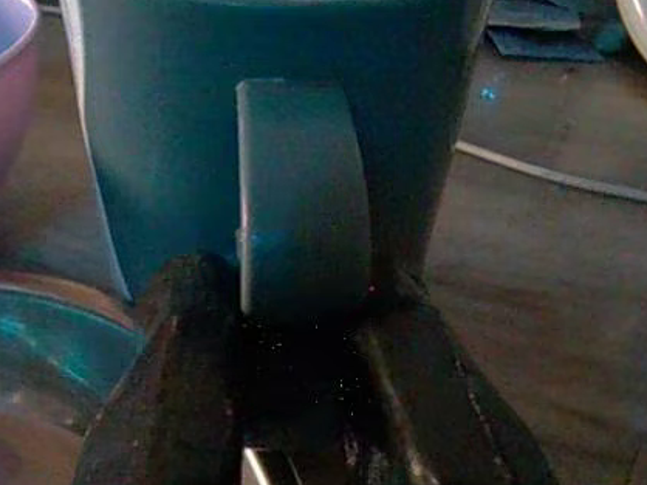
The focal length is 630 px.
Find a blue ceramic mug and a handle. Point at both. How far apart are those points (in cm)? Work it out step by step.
Blue ceramic mug: pixel (273, 48), depth ≈ 8.5 cm
Handle: pixel (304, 234), depth ≈ 6.9 cm
Gap across the image ≈ 2.6 cm
Depth gap = 8.5 − 6.9 = 1.6 cm
Distance = √(gap across the image² + depth gap²) = √(2.6² + 1.6²) = 3.1 cm
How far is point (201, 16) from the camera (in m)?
0.085
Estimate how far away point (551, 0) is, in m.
0.383
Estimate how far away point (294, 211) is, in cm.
7.0
